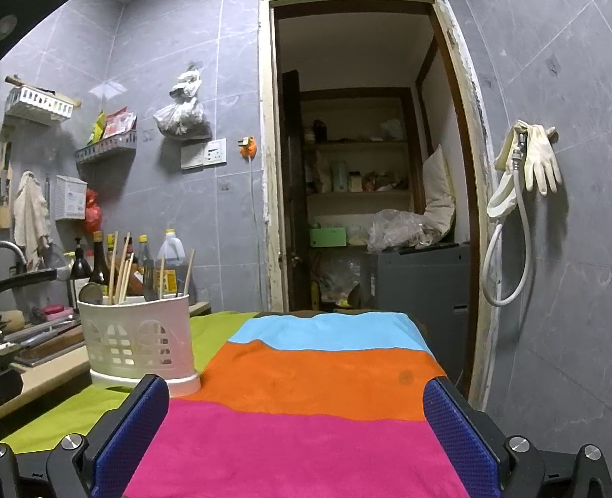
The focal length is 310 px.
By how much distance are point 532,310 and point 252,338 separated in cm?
85.0

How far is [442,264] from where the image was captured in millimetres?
1262

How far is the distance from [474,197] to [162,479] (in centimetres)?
111.8

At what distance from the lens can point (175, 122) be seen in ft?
2.941

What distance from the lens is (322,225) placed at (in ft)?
7.436

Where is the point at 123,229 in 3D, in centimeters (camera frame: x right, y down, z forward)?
(-69.0, -9.3, 102.5)

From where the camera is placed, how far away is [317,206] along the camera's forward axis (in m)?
2.264

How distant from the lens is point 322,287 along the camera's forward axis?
2.215 m

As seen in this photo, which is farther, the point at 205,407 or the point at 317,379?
the point at 317,379

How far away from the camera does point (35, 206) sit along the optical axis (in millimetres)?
704

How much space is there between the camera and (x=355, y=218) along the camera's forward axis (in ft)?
7.372

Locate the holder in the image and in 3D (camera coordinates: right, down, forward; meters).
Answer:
(136, 341), at (-0.217, 0.113, 0.335)

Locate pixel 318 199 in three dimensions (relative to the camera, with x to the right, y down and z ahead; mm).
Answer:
(96, -366, 2253)

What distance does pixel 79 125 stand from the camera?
0.932 metres

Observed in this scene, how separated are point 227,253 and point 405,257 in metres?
0.738

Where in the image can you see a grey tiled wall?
[595, 254]

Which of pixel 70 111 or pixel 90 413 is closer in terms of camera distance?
pixel 90 413

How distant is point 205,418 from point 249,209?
76.1 centimetres

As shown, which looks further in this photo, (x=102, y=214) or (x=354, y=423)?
(x=102, y=214)
